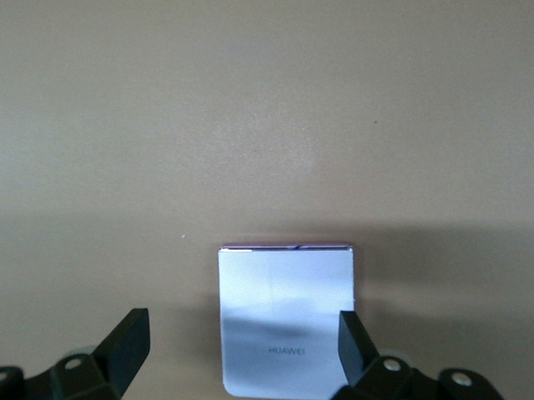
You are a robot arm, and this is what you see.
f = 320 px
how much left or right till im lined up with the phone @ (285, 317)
2.0 cm to the right to line up with the phone @ (285, 317).
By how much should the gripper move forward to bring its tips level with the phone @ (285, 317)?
About 0.8 cm, forward only.
